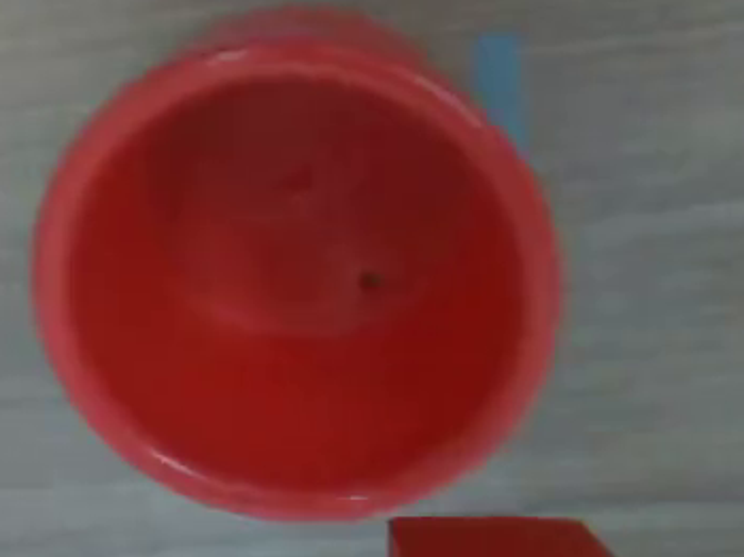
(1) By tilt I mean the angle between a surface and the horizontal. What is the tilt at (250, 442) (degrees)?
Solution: 89
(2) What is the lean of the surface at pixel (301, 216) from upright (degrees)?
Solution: 85
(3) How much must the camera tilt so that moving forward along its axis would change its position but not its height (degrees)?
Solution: 66
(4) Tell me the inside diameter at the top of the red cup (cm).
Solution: 8.5
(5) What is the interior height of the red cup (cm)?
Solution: 6.9
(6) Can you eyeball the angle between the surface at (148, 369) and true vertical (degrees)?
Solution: 2
